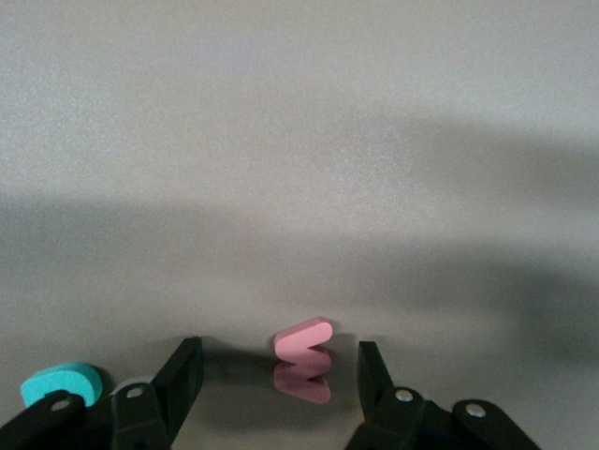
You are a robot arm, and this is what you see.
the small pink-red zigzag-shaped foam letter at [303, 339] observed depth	0.15 m
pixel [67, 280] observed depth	0.14 m
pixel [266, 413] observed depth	0.16 m
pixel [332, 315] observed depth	0.16 m
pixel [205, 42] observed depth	0.14 m
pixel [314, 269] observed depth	0.16 m
